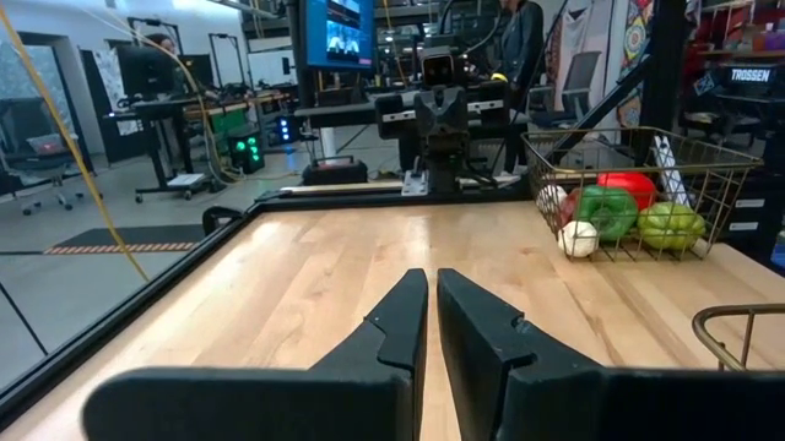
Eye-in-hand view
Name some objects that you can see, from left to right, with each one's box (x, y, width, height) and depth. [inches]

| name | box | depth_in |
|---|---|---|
| office chair | [0, 98, 75, 118] | 168.9 |
| standing desk | [0, 202, 785, 239] | 19.4 |
| black floor mat | [44, 224, 161, 31] | 128.2 |
| standing desk | [104, 99, 106, 104] | 152.7 |
| computer monitor | [117, 45, 57, 52] | 149.7 |
| computer monitor | [304, 0, 71, 71] | 58.1 |
| wire basket | [524, 127, 238, 134] | 21.7 |
| office chair | [529, 51, 72, 78] | 144.8 |
| white garlic bulb | [536, 185, 32, 29] | 24.9 |
| white garlic bulb | [558, 221, 41, 36] | 19.7 |
| green bell pepper | [574, 185, 64, 56] | 20.3 |
| red tomato | [597, 172, 59, 39] | 22.2 |
| green bell pepper | [638, 202, 67, 48] | 19.1 |

